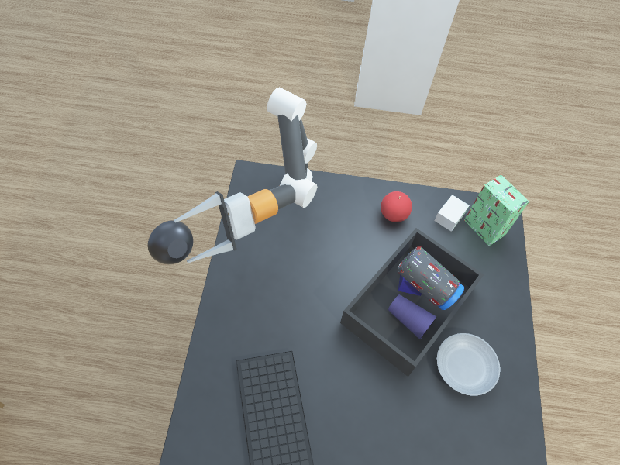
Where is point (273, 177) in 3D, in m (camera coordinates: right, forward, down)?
(-0.103, 1.507, -0.153)

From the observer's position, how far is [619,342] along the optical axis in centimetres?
213.6

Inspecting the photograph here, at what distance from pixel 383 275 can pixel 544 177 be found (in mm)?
1580

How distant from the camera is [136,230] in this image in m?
2.27

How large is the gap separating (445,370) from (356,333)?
8.65 inches

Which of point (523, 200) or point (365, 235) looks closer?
point (523, 200)

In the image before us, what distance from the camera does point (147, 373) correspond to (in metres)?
1.96

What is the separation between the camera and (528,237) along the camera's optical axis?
237.0 cm

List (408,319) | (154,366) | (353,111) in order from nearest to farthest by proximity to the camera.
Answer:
(408,319)
(154,366)
(353,111)

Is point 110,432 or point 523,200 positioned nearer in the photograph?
point 523,200

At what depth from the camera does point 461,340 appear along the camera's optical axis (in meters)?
1.27

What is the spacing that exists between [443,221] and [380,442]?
59.6 centimetres

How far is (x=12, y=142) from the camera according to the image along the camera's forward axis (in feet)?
8.10

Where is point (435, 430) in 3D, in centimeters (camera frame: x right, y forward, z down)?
(27.4, 117.7, 43.4)

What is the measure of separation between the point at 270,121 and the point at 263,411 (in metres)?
1.75

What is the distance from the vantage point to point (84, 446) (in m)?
1.82

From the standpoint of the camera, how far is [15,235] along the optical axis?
7.291ft
